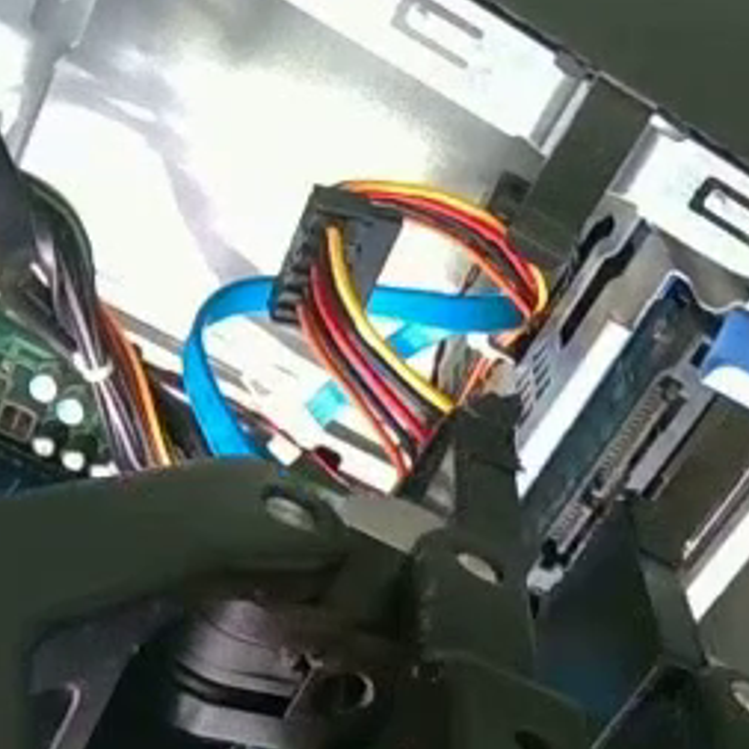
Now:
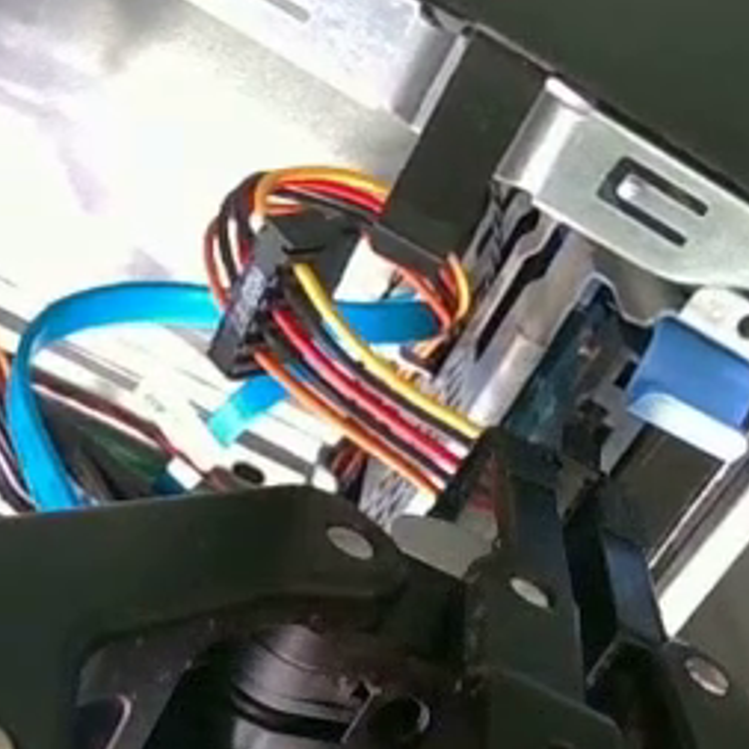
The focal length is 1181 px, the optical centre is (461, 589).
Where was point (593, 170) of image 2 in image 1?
[685, 186]
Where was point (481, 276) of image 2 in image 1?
[559, 275]
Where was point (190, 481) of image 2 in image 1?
[289, 459]
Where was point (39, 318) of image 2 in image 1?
[201, 311]
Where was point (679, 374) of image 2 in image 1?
[745, 353]
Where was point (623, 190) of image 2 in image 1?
[708, 203]
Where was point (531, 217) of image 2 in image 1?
[606, 224]
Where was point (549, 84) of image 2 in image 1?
[653, 119]
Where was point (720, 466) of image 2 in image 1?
out of view
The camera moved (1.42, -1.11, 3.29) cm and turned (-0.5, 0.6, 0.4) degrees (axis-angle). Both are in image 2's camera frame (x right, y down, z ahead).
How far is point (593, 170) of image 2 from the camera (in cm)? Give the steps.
Same point in image 1: (685, 186)
Lens distortion: small
With the camera's turn undone = (685, 186) rotated by (0.5, -0.6, -0.4) degrees = (670, 174)
Shift in x = 670 − 593 = 77 px
Pixels from centre = 670 − 461 = 209 px
Depth = (focal length × move right − pixels from centre × move ahead) ÷ shift = (1181 × 1.42 − 209 × 3.29) ÷ 77 = (1677.02 − 687.61) ÷ 77 = 989.41 ÷ 77 = 12.8 cm
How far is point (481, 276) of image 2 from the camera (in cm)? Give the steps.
Same point in image 1: (559, 275)
Lens distortion: small
With the camera's turn undone = (559, 275) rotated by (0.5, -0.6, -0.4) degrees = (545, 264)
Shift in x = 545 − 481 = 64 px
Pixels from centre = 545 − 461 = 84 px
Depth = (focal length × move right − pixels from centre × move ahead) ÷ shift = (1181 × 1.42 − 84 × 3.29) ÷ 64 = (1677.02 − 276.36) ÷ 64 = 1400.66 ÷ 64 = 21.9 cm
